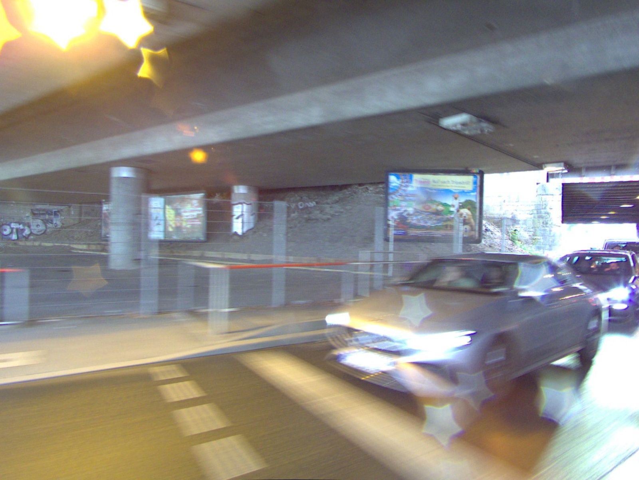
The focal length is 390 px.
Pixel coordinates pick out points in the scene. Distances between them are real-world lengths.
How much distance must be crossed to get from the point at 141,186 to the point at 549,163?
16.5 m

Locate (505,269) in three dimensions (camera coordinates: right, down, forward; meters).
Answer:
(2.40, 0.37, 5.23)

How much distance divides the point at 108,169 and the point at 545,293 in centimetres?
1792

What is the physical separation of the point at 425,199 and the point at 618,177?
10973 millimetres

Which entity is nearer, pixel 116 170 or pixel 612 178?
pixel 116 170

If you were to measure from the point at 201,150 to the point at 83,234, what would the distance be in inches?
954

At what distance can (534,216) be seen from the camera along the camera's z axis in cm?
2123

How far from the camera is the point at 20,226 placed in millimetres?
35319

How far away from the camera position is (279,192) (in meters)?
28.0

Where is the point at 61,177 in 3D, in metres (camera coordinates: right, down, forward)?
(-13.69, -3.19, 20.12)

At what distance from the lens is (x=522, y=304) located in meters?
4.51

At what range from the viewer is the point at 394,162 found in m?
15.7

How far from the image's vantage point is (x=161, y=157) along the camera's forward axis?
47.4 ft

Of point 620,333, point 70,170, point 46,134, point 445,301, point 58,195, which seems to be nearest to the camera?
point 445,301

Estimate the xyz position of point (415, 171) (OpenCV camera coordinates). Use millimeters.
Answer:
(3939, -2696, 16487)

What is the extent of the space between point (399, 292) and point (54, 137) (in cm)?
1688

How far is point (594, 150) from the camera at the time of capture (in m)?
13.4

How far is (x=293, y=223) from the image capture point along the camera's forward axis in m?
22.2

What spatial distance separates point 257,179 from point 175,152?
713cm

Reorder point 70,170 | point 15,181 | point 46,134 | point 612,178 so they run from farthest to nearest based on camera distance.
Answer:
1. point 15,181
2. point 612,178
3. point 70,170
4. point 46,134

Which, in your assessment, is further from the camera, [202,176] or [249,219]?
[249,219]

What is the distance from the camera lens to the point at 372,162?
15.6 meters

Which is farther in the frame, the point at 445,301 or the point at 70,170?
the point at 70,170
